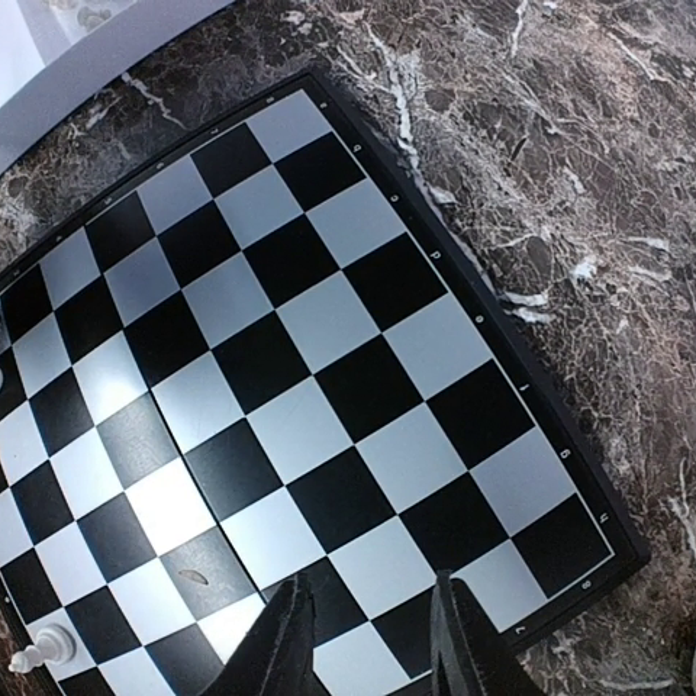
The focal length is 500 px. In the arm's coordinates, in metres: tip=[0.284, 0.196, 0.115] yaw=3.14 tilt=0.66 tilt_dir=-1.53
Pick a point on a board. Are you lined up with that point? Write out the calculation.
Board: at (283, 348)
Spot straight below the gripper: (381, 535)
Error right in the image ≈ -0.039 m
Error up in the image ≈ 0.073 m
Image right, in the arm's axes = (cos(yaw), sin(yaw)) = (cos(3.14), sin(3.14)) = (-1.000, 0.002)
Image up, in the arm's axes = (-sin(yaw), cos(yaw)) = (-0.002, -1.000)
Move = error right × image right + error up × image up = -0.039 × (-1.000, 0.002) + 0.073 × (-0.002, -1.000) = (0.039, -0.073) m
Target = tip + move = (0.284, 0.196) + (0.039, -0.073) = (0.323, 0.123) m
Length of the move = √(0.039² + (-0.073)²) = 0.083 m
Lined up (within 0.02 m)? 0.083 ≥ 0.02, so no
